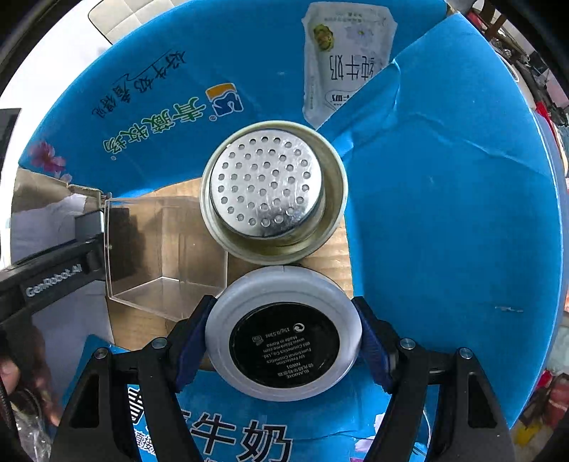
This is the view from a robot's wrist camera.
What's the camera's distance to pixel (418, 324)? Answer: 9.0 cm
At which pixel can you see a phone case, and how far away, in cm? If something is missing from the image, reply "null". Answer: null
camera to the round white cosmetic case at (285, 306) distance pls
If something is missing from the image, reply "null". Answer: 9.1 cm
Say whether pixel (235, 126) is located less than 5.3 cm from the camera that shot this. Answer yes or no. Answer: no
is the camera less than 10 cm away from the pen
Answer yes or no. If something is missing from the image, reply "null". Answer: null
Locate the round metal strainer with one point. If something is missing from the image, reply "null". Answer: (272, 192)
